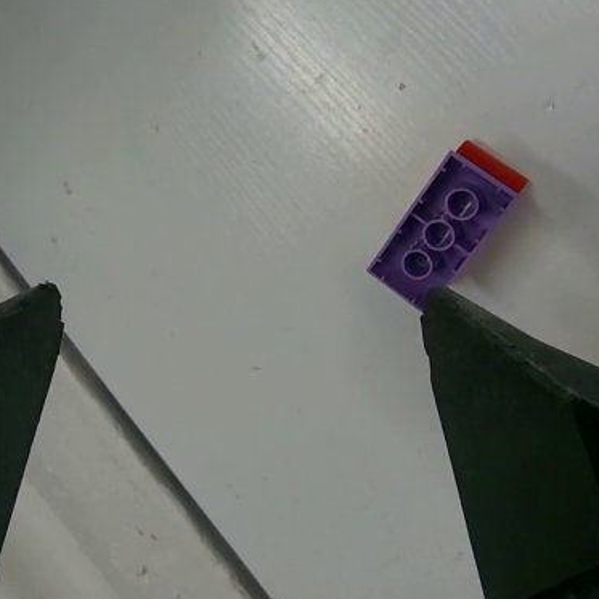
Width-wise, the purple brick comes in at 3.0 centimetres.
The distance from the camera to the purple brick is 25.1 centimetres.
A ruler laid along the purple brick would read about 6.2 centimetres.
